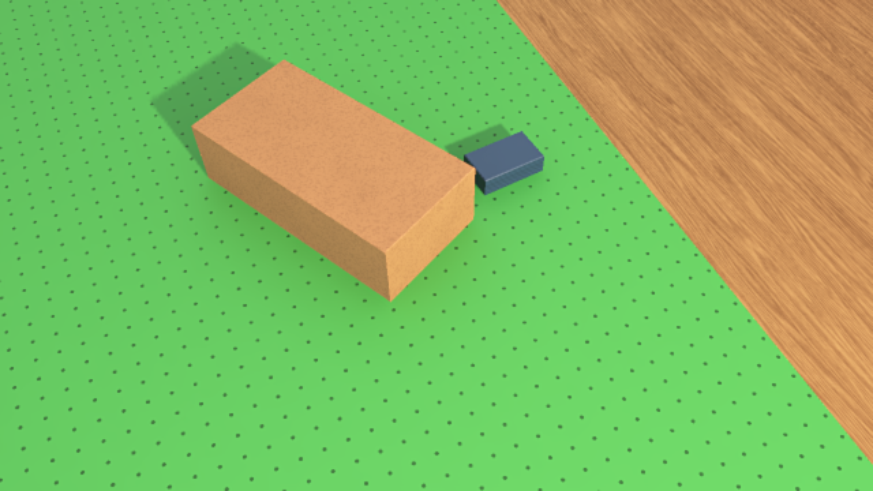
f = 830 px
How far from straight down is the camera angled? 38°
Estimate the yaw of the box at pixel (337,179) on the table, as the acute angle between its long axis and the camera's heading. 50°
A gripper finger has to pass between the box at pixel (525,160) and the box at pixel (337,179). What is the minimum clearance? 1 inch
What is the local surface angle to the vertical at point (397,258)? 0°
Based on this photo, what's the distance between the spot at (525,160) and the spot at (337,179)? 6 inches
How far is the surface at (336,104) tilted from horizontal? 0°
